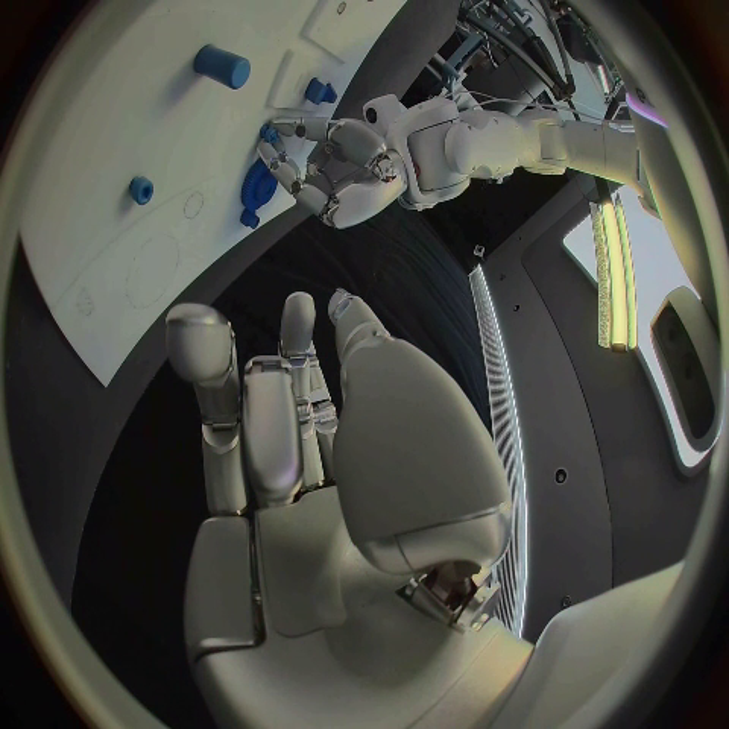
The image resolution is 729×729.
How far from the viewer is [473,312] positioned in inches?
95.18

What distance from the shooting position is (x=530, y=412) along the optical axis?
4.864 ft

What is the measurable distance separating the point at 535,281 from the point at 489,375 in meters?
1.112

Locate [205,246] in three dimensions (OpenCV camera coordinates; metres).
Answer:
(-0.182, -0.111, 0.187)

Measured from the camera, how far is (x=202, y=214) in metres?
0.152

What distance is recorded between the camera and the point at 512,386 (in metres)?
1.742

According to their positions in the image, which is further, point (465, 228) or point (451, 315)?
point (465, 228)

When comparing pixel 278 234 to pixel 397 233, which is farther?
pixel 397 233

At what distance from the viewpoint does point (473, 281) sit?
2801 mm

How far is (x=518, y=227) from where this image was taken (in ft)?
7.548

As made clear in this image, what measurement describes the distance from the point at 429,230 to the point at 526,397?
1.894 m

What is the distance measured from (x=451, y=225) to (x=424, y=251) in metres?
1.130

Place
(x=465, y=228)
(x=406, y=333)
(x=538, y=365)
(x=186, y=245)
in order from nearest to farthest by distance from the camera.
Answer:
(x=186, y=245)
(x=406, y=333)
(x=538, y=365)
(x=465, y=228)

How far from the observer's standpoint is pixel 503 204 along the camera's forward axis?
215.7cm

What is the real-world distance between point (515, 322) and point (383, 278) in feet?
5.994

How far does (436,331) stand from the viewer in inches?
58.25

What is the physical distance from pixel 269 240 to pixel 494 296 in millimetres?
2870

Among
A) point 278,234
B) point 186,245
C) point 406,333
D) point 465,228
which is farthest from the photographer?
point 465,228

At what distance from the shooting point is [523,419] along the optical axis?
4.999ft

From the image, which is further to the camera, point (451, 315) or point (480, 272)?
point (480, 272)

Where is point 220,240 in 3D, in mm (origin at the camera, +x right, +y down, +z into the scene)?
(-177, -126, 208)

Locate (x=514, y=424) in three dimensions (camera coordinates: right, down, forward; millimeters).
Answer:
(1481, 465, 1588)

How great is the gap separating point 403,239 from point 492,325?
4.964ft
